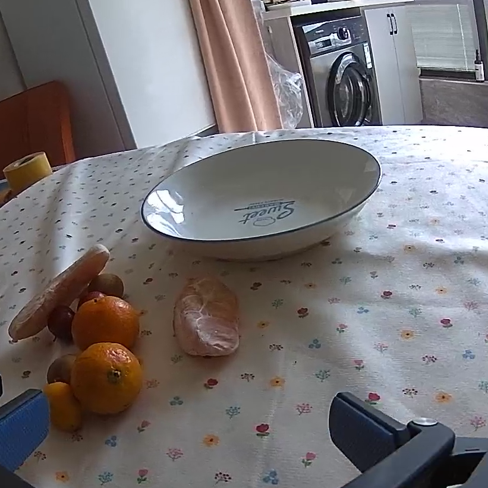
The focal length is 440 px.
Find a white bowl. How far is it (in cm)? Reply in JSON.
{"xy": [264, 200], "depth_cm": 40.4}
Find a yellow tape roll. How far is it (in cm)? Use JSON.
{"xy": [32, 167], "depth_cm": 68.7}
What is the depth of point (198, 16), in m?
1.17
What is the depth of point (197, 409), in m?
0.23
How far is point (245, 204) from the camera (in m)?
0.41
